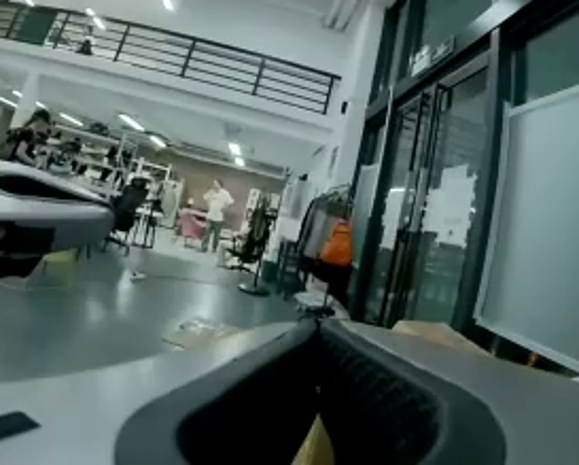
Input: What's the camera's distance to the balcony rail seen at column 177, row 62?
Output: 4.81 metres
Input: Can you tell me which is farther away, point column 353, row 107 or point column 185, row 311?
Output: point column 353, row 107
Input: At what distance from the camera does point column 408, row 194 appear?
Output: 2.49 metres
